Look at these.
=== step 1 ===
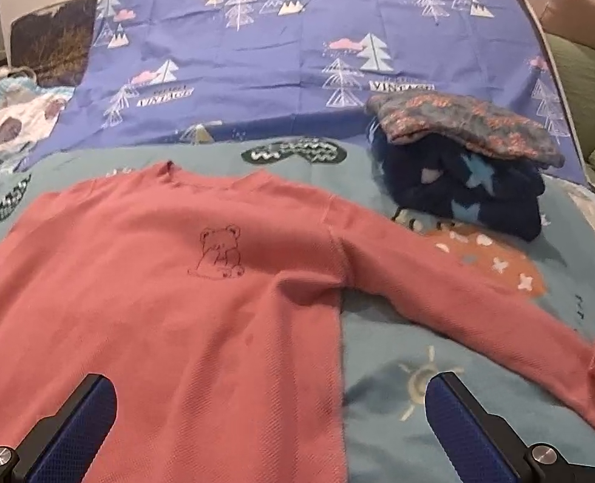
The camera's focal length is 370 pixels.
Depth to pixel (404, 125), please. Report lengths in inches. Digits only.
14.0
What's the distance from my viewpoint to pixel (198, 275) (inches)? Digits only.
11.8
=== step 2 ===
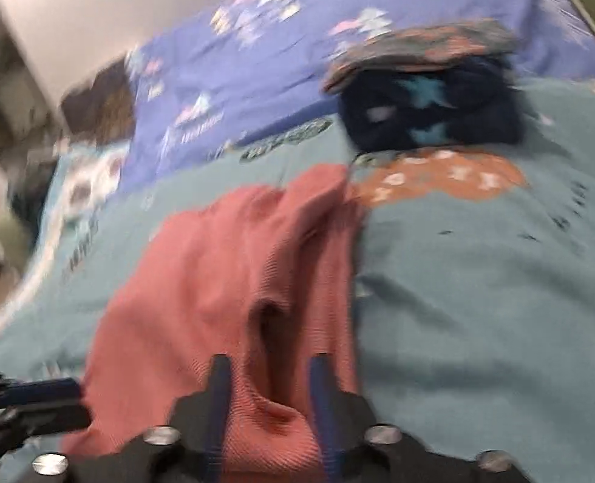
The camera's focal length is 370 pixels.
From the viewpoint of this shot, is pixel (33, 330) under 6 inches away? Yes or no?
No.
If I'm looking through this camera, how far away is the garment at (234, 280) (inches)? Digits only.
7.7
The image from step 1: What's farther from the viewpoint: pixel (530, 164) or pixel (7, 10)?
pixel (7, 10)
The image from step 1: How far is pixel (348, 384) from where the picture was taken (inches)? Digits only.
8.6
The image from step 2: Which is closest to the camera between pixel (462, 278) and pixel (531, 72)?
pixel (462, 278)
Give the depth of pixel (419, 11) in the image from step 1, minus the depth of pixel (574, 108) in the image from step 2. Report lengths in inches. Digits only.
22.1
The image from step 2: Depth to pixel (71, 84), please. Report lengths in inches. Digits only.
61.6
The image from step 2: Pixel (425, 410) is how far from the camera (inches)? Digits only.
5.8
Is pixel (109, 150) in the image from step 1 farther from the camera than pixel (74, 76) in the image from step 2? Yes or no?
No.
